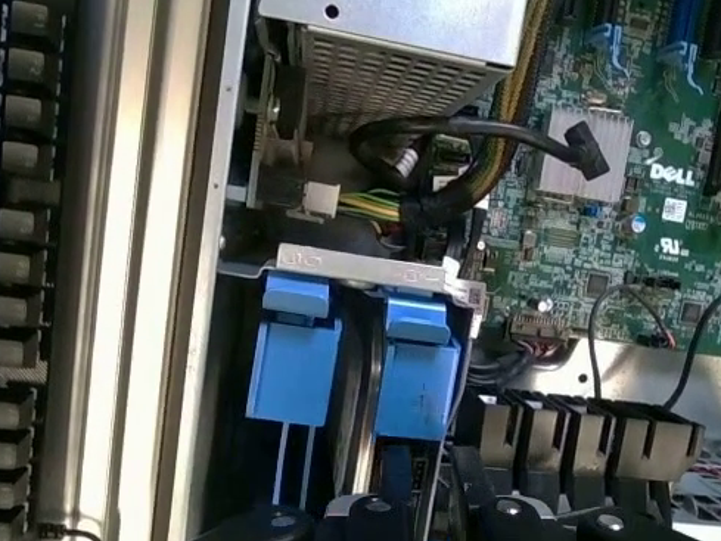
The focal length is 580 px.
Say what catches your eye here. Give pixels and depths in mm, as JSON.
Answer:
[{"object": "blue drive bays", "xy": [291, 369], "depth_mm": 153}]

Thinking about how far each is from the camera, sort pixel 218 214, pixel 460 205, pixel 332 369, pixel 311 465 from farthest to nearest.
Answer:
pixel 460 205, pixel 311 465, pixel 332 369, pixel 218 214

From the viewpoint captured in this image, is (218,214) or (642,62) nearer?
(218,214)

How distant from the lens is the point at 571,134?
23.8 centimetres

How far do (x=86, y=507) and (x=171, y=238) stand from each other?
152mm

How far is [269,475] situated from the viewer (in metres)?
0.19

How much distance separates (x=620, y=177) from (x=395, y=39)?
7.59 inches

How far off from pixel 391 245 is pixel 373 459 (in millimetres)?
101

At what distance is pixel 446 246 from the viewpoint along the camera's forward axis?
24.2cm

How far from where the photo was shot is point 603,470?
233mm

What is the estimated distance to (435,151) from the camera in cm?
28.9

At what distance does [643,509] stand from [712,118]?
20.7 centimetres

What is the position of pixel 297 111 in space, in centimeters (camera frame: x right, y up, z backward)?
(-1.9, 4.8, -17.9)

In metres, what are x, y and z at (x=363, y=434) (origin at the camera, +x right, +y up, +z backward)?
(0.001, -0.046, -0.162)

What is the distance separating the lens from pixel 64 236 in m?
0.29

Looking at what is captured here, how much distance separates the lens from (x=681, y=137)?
303 millimetres

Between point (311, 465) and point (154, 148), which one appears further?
point (154, 148)

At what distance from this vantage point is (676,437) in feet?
0.77
